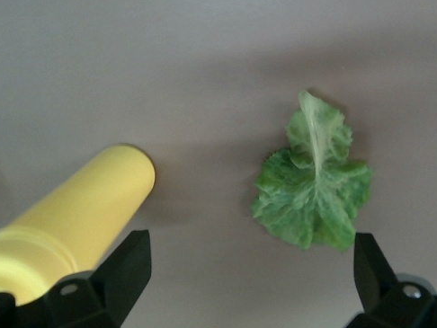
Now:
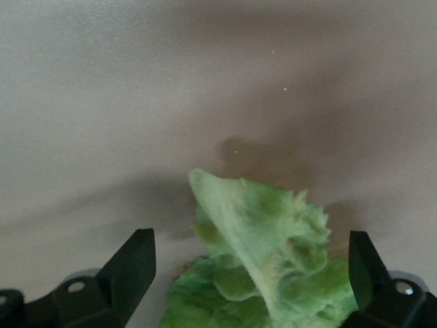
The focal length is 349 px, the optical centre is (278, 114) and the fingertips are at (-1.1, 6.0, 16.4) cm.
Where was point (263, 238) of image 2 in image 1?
[322, 130]
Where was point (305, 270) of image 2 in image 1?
[337, 156]
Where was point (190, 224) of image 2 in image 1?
[283, 127]
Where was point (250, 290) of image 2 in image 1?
[308, 163]
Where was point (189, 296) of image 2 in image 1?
[273, 168]
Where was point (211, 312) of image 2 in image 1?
[283, 177]
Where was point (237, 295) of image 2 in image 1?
[301, 165]
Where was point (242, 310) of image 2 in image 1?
[299, 179]
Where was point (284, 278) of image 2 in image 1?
[326, 161]
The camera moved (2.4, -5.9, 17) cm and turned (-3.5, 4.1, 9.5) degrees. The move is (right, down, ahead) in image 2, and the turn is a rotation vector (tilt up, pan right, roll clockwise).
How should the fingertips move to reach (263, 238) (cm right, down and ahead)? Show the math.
Match in image 1: (322, 130)
Lens distortion: small
Without the rotation = (322, 130) rotated by (3.5, -4.1, -9.5) degrees = (297, 103)
Disparity in y = 103 - 238 = -135 px
Pixels from centre = 103 - 114 = -11 px
Depth = (focal length * move down - pixels from centre * move ahead) / disparity = (349 * (-5.9) - (-11) * 17) / (-135) = (-2059.1 - (-187)) / (-135) = -1872.1 / (-135) = 13.9 cm
Right of the camera = (x - centre x) * depth / focal length = (263 - 278) * 13.9 / 349 = -0.6 cm
Down from the camera = (y - centre y) * depth / focal length = (238 - 114) * 13.9 / 349 = 4.9 cm
Offset = (right, down, depth) - fingertips = (-0.6, 4.9, 13.9) - (-1.1, 6.0, 16.4) = (0.5, -1.1, -2.5) cm
If I closed now, would that point be between the fingertips? maybe
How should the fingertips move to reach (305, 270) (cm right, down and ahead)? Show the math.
Match in image 1: (337, 156)
Lens distortion: small
Without the rotation = (337, 156) rotated by (3.5, -4.1, -9.5) degrees = (316, 126)
Disparity in y = 126 - 270 = -144 px
Pixels from centre = 126 - 114 = 12 px
Depth = (focal length * move down - pixels from centre * move ahead) / disparity = (349 * (-5.9) - 12 * 17) / (-144) = (-2059.1 - 204) / (-144) = -2263.1 / (-144) = 15.7 cm
Right of the camera = (x - centre x) * depth / focal length = (305 - 278) * 15.7 / 349 = 1.2 cm
Down from the camera = (y - centre y) * depth / focal length = (270 - 114) * 15.7 / 349 = 7.0 cm
Offset = (right, down, depth) - fingertips = (1.2, 7.0, 15.7) - (-1.1, 6.0, 16.4) = (2.3, 1.0, -0.7) cm
If I closed now, would that point be between the fingertips? maybe
